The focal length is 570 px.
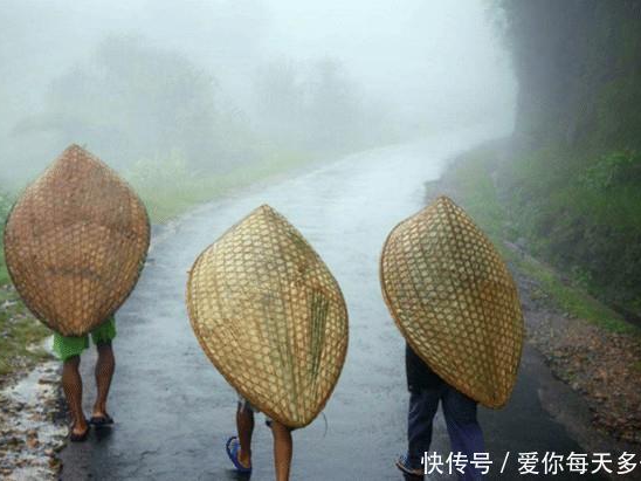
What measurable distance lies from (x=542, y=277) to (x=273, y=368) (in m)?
6.42

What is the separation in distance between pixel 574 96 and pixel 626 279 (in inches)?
325

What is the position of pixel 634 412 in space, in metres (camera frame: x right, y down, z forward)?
(2.45, 1.35, 4.62)

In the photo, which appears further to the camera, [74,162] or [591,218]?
[591,218]

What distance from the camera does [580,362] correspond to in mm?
5458

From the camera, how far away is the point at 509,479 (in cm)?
358

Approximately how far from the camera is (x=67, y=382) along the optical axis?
11.0 ft

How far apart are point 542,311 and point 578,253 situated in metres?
2.30

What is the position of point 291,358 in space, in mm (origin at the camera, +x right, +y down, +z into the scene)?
(-130, 528, 2538)

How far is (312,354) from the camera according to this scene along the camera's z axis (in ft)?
8.52

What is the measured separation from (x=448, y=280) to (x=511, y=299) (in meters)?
0.45

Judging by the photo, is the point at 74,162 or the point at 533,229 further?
the point at 533,229

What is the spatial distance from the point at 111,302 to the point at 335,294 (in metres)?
1.31

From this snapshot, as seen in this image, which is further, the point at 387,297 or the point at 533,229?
the point at 533,229

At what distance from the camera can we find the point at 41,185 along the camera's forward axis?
341cm

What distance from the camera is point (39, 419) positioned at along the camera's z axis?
12.0ft

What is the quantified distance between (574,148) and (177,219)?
8562mm

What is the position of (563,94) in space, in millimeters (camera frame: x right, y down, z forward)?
(6597, -3987, 15951)

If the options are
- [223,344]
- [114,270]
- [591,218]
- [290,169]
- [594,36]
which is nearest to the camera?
[223,344]

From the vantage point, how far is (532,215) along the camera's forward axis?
11.0 metres

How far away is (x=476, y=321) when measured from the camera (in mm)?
2818

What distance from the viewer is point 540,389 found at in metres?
4.89

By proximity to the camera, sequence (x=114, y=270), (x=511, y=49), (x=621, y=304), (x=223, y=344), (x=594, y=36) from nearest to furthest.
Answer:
(x=223, y=344), (x=114, y=270), (x=621, y=304), (x=594, y=36), (x=511, y=49)
